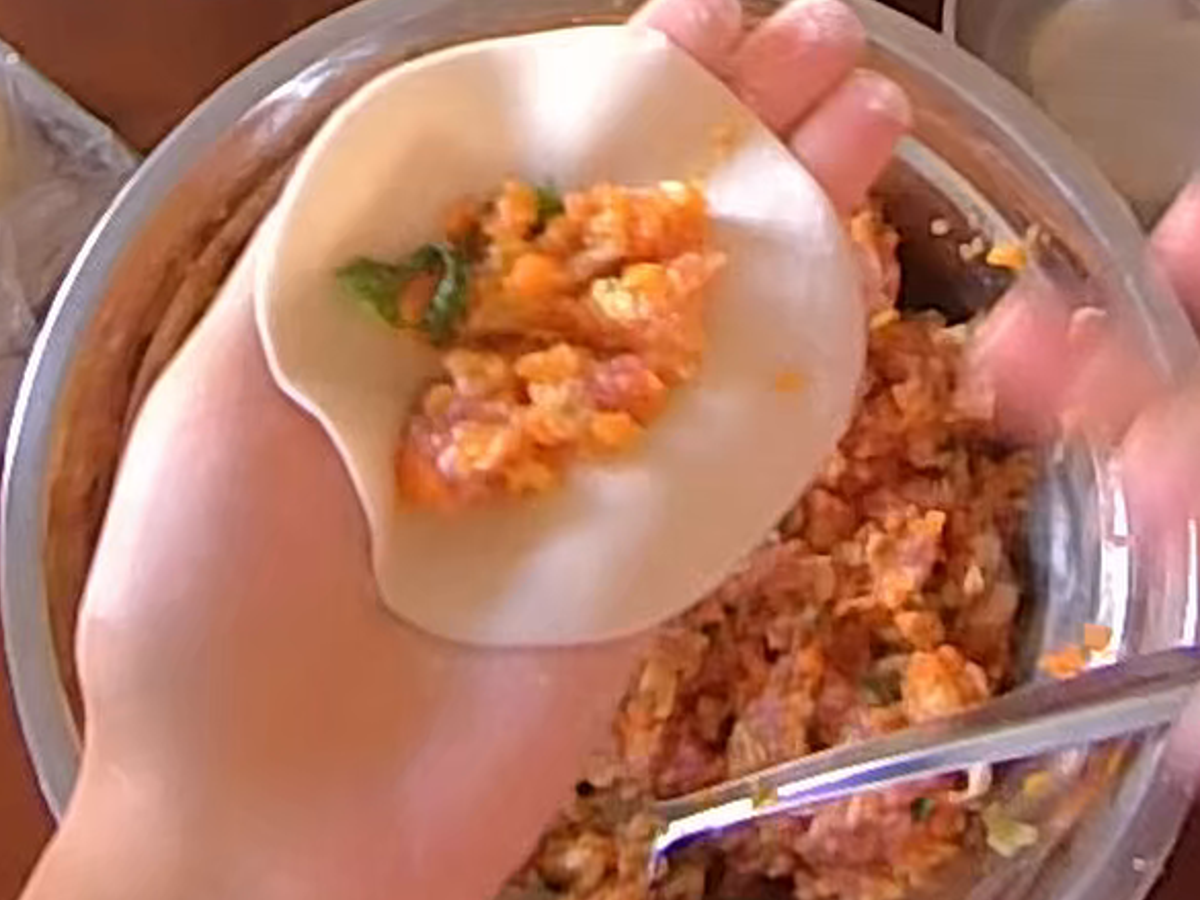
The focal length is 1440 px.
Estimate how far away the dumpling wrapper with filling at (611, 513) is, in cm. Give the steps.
Edge pixels: (567, 26), (567, 645)
Physical span ≈ 8.6 cm
Span in the image = 645 - 26 = 619 px
Depth = focal length * physical span / span in the image = 1440 * 8.6 / 619 = 20.0 cm
